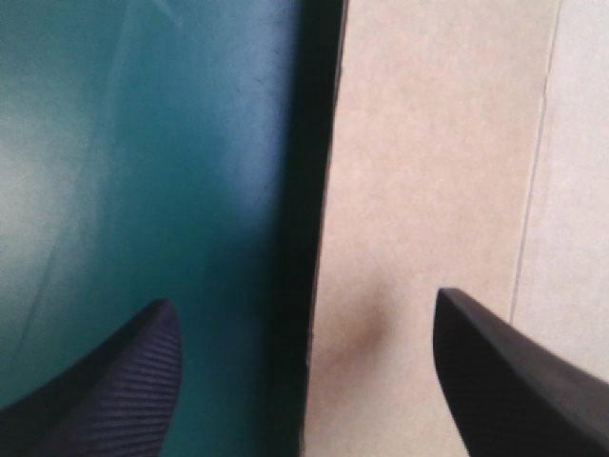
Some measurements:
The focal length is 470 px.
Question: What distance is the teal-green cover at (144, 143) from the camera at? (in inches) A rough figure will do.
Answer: 6 in

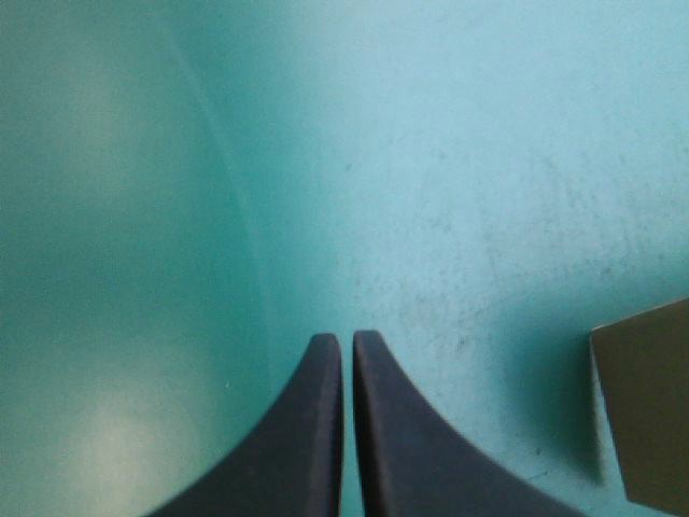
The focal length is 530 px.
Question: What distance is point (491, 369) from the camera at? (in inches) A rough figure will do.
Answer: 14 in

